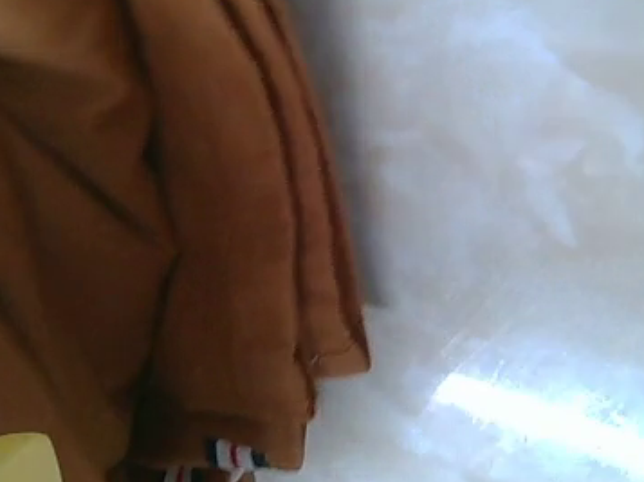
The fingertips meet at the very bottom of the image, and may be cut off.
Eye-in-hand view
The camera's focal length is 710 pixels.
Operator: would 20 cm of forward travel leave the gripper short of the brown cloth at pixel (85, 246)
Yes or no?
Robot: no
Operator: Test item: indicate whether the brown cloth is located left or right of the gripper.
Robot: It's left for the brown cloth.
